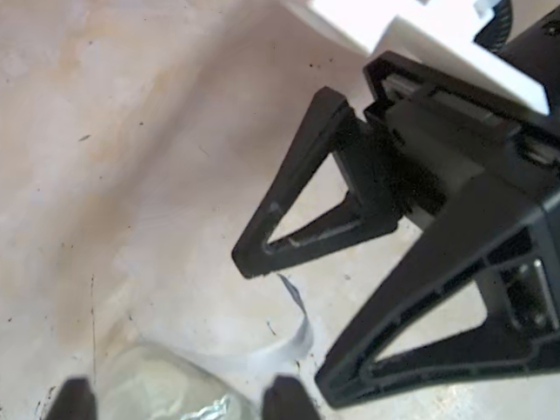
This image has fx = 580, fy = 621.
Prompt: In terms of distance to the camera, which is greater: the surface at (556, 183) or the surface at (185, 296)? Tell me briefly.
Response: The more distant is the surface at (185, 296).

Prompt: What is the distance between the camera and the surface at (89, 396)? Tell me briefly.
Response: Maybe 93 millimeters.

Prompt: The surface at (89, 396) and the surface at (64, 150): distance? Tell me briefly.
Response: approx 258 millimeters

